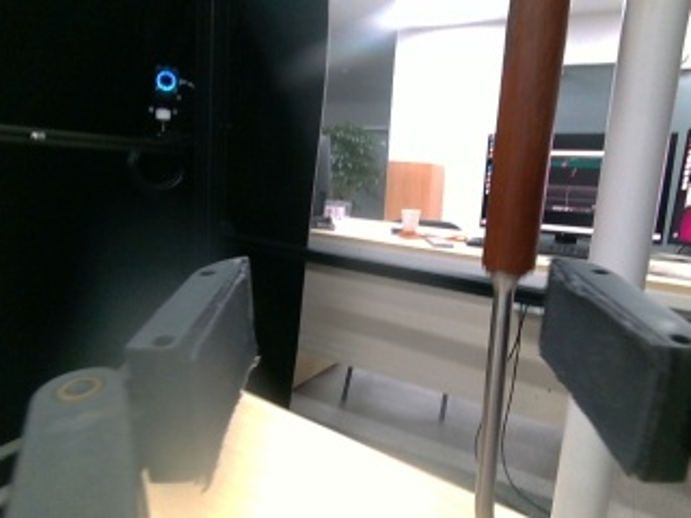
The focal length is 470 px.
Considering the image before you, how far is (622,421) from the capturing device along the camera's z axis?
0.072 meters

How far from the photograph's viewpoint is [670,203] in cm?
141.6

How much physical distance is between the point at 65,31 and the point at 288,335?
99.1 centimetres

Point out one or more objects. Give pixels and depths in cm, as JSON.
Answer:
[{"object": "handle", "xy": [530, 130], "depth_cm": 14.0}]

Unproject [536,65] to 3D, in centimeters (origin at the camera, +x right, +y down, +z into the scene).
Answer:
(5.7, -5.7, 13.7)

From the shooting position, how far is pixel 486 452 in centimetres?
16.4

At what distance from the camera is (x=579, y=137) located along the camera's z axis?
154.5cm

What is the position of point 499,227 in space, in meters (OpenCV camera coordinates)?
(0.049, -0.010, 0.147)

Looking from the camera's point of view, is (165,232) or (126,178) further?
(165,232)

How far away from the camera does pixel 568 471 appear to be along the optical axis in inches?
6.72

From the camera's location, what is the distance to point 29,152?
3.720 ft

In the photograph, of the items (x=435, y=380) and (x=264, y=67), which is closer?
(x=264, y=67)

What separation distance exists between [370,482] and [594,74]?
390.0cm

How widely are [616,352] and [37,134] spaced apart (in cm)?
133.9

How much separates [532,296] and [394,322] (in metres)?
0.656

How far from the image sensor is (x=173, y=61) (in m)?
1.392

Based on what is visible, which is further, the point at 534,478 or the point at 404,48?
the point at 404,48

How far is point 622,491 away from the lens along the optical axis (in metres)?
1.453
